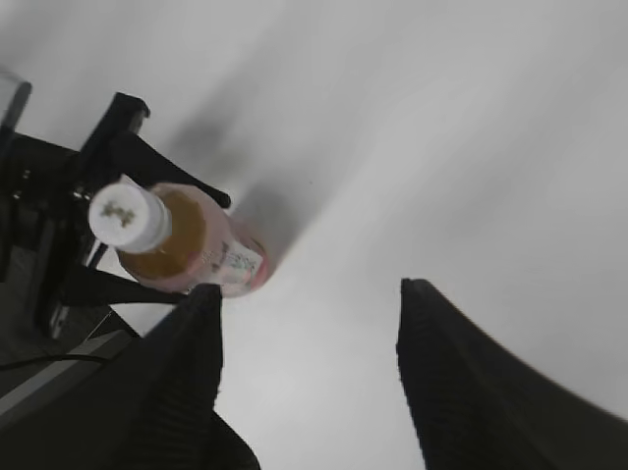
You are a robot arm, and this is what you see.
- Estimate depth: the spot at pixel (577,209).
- 39.1 cm
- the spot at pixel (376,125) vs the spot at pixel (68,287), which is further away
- the spot at pixel (376,125)
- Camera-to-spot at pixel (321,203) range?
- 42.6 cm
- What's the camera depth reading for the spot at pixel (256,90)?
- 44.6 cm
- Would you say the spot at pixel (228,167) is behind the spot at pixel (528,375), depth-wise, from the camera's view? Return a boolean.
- true
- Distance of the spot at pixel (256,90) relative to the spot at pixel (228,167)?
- 7.7 cm
